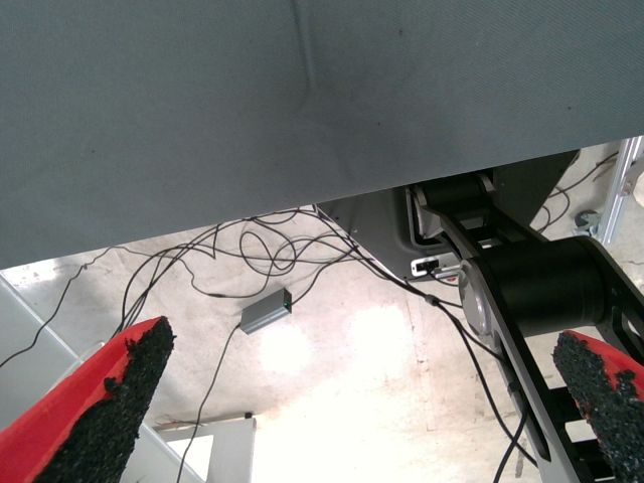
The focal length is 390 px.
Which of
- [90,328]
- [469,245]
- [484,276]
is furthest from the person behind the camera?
[90,328]

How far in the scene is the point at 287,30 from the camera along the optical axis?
7.06 inches

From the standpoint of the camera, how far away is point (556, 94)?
20.5 cm

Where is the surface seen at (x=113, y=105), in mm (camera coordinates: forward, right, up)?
(194, -108, 70)

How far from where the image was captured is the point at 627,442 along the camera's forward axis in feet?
0.239

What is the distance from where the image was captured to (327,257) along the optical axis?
1246mm

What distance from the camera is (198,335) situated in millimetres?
1448

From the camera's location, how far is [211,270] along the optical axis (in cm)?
127.0

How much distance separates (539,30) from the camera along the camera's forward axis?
18.6 centimetres

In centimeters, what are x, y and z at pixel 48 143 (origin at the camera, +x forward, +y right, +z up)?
(20.3, -14.7, 5.4)

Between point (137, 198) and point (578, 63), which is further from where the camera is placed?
point (137, 198)

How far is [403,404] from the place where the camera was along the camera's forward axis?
1718mm

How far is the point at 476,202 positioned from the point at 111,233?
2.297 feet

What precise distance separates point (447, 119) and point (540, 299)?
361mm

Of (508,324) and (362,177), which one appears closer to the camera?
(362,177)

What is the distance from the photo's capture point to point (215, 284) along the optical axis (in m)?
1.306

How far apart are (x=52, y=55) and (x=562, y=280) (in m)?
0.530

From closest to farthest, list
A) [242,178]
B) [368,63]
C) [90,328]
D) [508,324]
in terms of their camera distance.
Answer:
[368,63] < [242,178] < [508,324] < [90,328]

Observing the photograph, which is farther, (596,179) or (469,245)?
(596,179)

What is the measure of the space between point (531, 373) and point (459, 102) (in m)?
0.310

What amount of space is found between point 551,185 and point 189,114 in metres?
0.883

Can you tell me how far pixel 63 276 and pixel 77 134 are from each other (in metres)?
1.330

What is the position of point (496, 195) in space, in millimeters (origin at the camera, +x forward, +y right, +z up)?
(773, 332, 99)
